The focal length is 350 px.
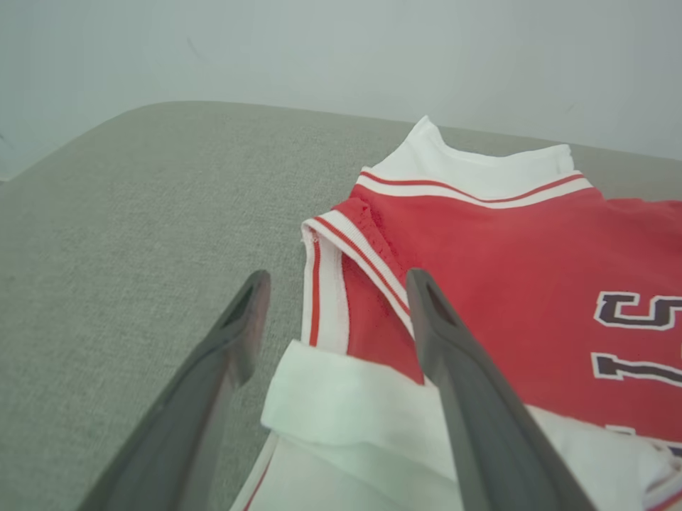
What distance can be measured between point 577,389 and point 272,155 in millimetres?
261

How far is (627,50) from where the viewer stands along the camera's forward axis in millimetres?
482

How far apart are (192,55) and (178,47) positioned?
2.3 centimetres

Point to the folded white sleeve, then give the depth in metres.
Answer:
[341,397], 0.135 metres

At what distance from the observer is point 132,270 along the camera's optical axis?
18.9 cm

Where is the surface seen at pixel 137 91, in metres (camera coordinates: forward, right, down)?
(0.596, -0.355, -0.287)

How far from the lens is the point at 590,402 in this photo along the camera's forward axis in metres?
0.15

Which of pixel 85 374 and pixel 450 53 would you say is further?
pixel 450 53

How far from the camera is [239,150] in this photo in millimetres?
298

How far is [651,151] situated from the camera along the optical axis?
21.83 inches

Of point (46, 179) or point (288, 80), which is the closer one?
point (46, 179)

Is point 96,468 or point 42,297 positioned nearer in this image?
point 96,468

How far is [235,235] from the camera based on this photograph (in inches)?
8.33

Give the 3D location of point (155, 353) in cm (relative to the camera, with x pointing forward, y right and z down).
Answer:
(15.4, -8.6, 4.5)

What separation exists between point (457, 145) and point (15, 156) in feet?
2.93

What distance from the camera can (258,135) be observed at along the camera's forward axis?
328mm

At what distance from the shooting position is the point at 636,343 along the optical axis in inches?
6.48

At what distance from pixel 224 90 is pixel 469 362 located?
0.63m
